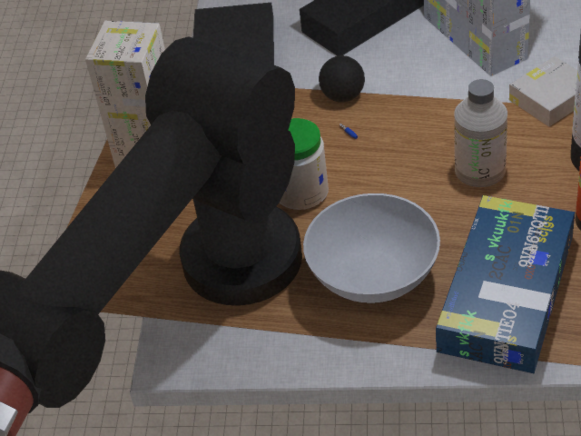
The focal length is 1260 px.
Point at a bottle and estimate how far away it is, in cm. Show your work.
Location: (480, 136)
Edges: (454, 133), (507, 133)
Size in the image = 507 - 454 = 53 px
Physical size: about 6.2 cm
Distance from the camera = focal length * physical size / size in the image = 1260 * 6.2 / 53 = 147.4 cm
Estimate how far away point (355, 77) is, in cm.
164.4
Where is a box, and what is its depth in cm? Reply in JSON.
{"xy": [546, 91], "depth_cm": 161.6}
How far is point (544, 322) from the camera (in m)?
1.349
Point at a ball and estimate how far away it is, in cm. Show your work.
Location: (341, 78)
Edges: (325, 62), (357, 95)
Size in the image = sqrt((357 - 325)^2 + (95 - 62)^2) = 46 px
Physical size: about 5.9 cm
Distance from the camera = focal length * physical size / size in the image = 1260 * 5.9 / 46 = 161.6 cm
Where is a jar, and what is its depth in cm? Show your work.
Location: (306, 167)
Edges: (302, 209), (313, 122)
Size in the image = sqrt((313 - 302)^2 + (209 - 122)^2) = 88 px
Physical size: about 10.9 cm
Distance from the camera = focal length * physical size / size in the image = 1260 * 10.9 / 88 = 156.1 cm
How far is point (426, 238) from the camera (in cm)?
145.7
